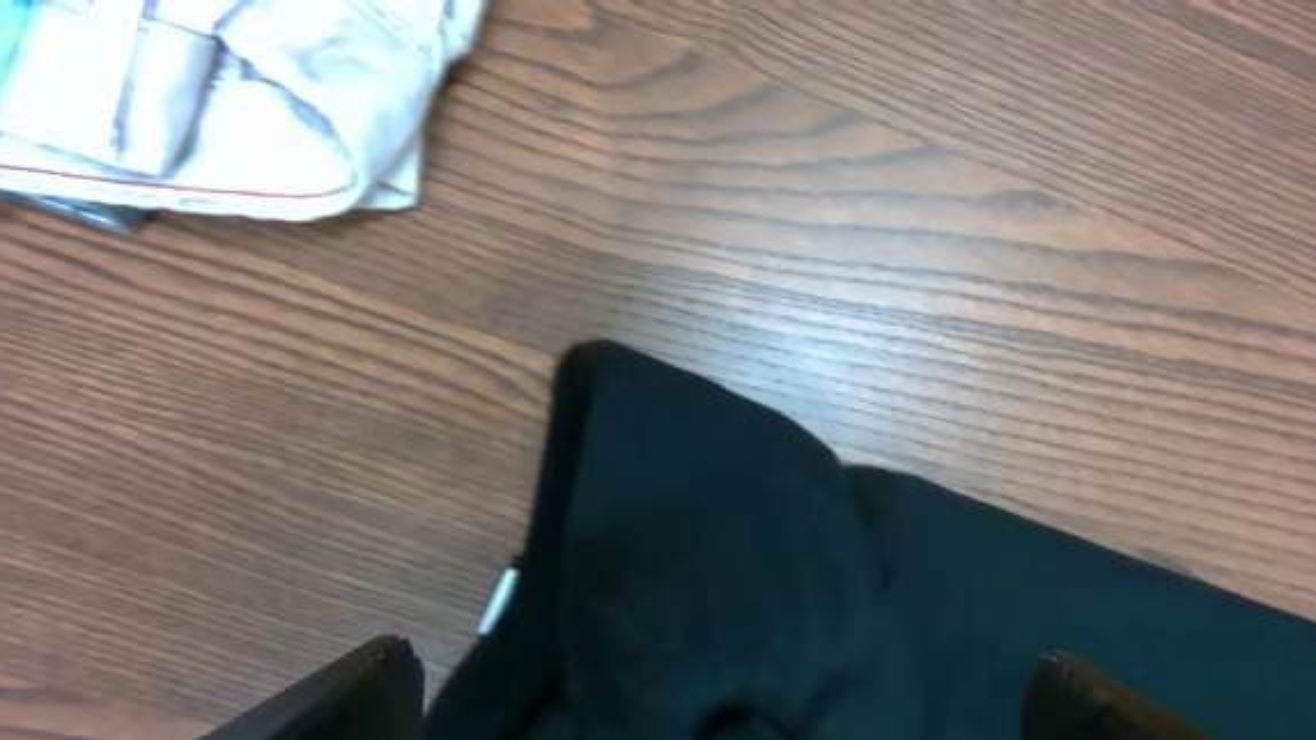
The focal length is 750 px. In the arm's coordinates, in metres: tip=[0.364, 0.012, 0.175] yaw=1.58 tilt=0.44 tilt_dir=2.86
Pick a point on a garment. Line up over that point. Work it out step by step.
Garment: at (233, 106)
Spot straight below the gripper: (661, 493)
Offset right in the image ≈ -0.123 m
Offset up in the image ≈ 0.117 m
Image right, in the arm's axes = (cos(yaw), sin(yaw)) = (cos(1.58), sin(1.58)) = (-0.009, 1.000)
Image up, in the arm's axes = (-sin(yaw), cos(yaw)) = (-1.000, -0.009)
Move = offset right × image right + offset up × image up = -0.123 × (-0.009, 1.000) + 0.117 × (-1.000, -0.009) = (-0.116, -0.124) m
Target = tip + move = (0.364, 0.012) + (-0.116, -0.124) = (0.248, -0.112) m
Length of the move = √((-0.116)² + (-0.124)²) = 0.170 m
Lined up before moving (within 0.02 m)? 0.170 ≥ 0.02, so no
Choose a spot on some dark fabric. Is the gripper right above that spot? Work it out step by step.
Dark fabric: at (754, 665)
Spot straight below the gripper: (661, 493)
Offset right in the image ≈ 0.034 m
Offset up in the image ≈ -0.063 m
Image right, in the arm's axes = (cos(yaw), sin(yaw)) = (cos(1.58), sin(1.58)) = (-0.009, 1.000)
Image up, in the arm's axes = (-sin(yaw), cos(yaw)) = (-1.000, -0.009)
Move = offset right × image right + offset up × image up = 0.034 × (-0.009, 1.000) + (-0.063) × (-1.000, -0.009) = (0.063, 0.035) m
Target = tip + move = (0.364, 0.012) + (0.063, 0.035) = (0.427, 0.047) m
Length of the move = √(0.063² + 0.035²) = 0.072 m
Lined up (within 0.02 m)? 0.072 ≥ 0.02, so no
